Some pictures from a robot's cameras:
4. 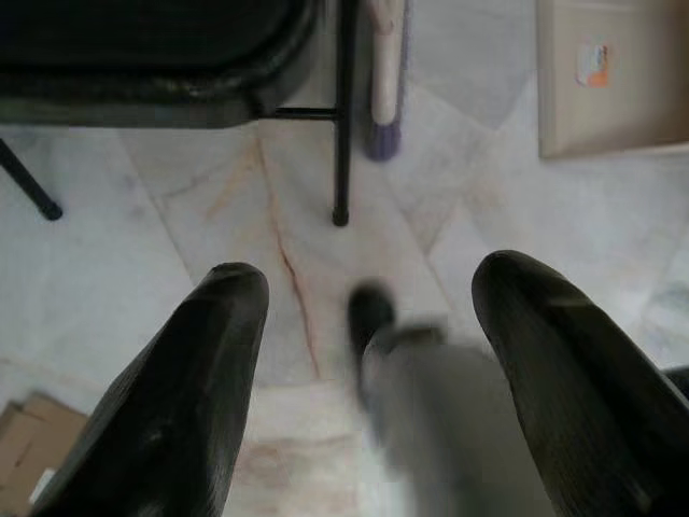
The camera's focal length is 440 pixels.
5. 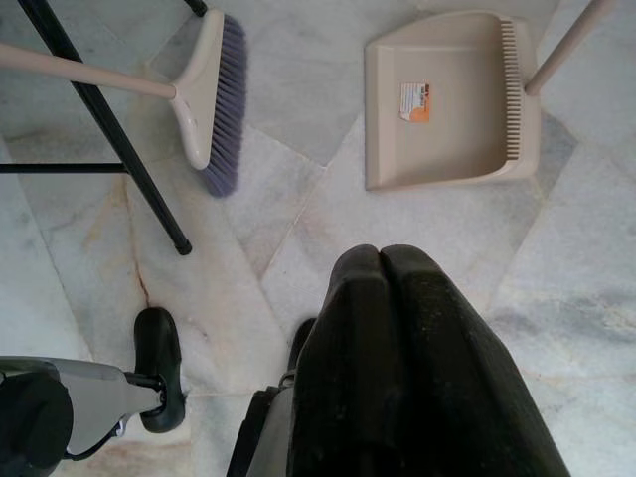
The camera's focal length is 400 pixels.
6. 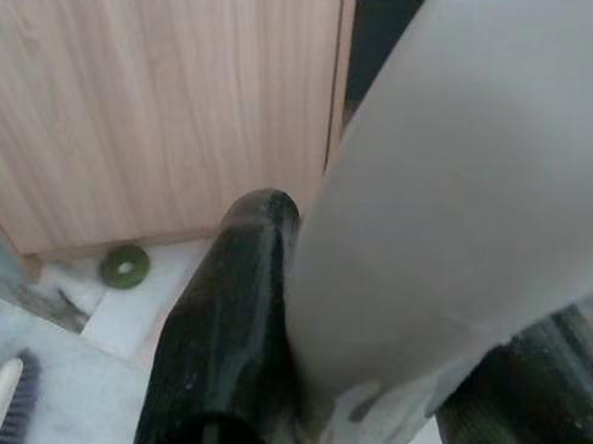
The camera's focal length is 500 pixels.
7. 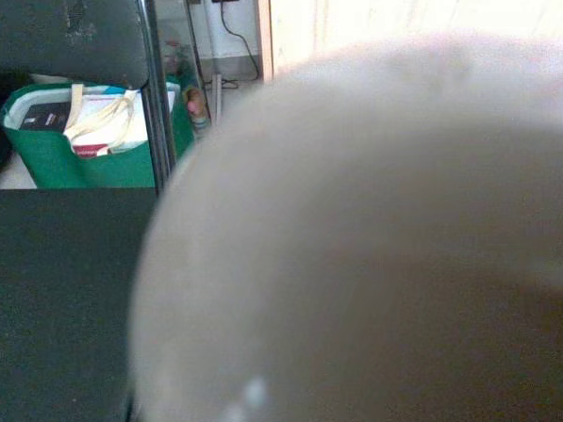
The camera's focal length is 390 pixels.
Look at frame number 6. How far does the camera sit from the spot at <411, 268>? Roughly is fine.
around 72 mm
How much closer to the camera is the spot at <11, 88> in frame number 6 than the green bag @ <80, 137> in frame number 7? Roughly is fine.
176 mm
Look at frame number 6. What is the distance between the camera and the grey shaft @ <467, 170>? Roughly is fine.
around 64 mm
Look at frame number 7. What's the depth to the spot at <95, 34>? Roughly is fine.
around 287 mm
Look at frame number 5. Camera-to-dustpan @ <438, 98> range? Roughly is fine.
around 641 mm
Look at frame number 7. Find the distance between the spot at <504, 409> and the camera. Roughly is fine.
around 73 mm
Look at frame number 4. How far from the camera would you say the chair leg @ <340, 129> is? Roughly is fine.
around 476 mm
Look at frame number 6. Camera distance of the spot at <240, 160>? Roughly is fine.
around 792 mm
